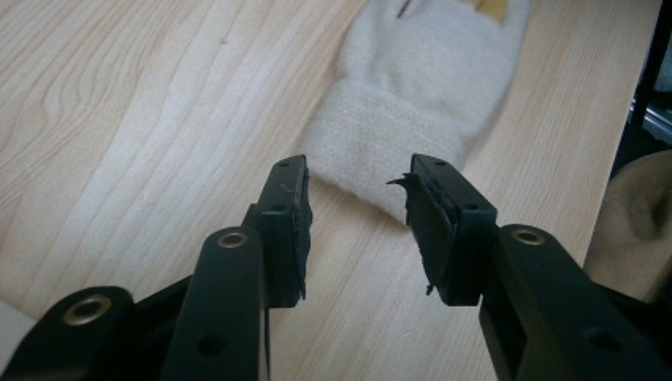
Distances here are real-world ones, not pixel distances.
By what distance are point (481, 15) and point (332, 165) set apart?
13.1cm

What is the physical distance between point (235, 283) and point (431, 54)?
0.513 ft

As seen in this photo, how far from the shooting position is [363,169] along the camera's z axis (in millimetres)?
158

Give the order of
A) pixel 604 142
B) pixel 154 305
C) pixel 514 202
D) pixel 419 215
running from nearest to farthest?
pixel 154 305, pixel 419 215, pixel 514 202, pixel 604 142

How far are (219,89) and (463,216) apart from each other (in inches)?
5.99

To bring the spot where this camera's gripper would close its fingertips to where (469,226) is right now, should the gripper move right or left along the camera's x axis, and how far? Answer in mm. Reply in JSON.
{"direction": "right", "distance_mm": 25}

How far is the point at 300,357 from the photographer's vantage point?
0.502 ft

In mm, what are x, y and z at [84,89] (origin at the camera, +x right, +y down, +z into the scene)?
(-127, -51, 172)

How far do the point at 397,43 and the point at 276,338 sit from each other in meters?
0.155

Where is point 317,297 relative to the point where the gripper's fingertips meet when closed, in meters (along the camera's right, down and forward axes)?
(-0.013, 0.055, 0.054)

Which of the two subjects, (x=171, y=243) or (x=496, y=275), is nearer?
(x=496, y=275)

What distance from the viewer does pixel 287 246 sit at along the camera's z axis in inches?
3.13

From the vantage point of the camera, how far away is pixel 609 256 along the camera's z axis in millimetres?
203

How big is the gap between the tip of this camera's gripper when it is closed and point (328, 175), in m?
0.052

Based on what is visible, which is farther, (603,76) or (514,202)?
(603,76)

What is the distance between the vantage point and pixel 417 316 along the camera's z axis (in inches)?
6.53

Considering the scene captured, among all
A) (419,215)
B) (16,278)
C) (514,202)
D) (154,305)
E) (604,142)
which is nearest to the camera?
(154,305)

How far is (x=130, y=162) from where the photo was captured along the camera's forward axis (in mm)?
166

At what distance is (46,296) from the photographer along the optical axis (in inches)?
5.71

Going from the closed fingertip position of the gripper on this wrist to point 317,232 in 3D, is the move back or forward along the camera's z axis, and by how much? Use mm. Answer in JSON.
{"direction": "forward", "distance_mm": 62}

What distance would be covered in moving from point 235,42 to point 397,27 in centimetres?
9.0

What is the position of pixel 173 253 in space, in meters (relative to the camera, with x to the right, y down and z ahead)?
(-0.075, 0.029, 0.157)

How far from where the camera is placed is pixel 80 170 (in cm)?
16.1

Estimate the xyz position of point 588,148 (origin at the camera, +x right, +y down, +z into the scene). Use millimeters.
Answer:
(154, -26, 208)

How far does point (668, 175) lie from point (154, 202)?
339 mm

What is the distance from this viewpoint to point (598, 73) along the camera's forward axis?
22.5 centimetres

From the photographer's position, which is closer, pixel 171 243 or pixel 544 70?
pixel 171 243
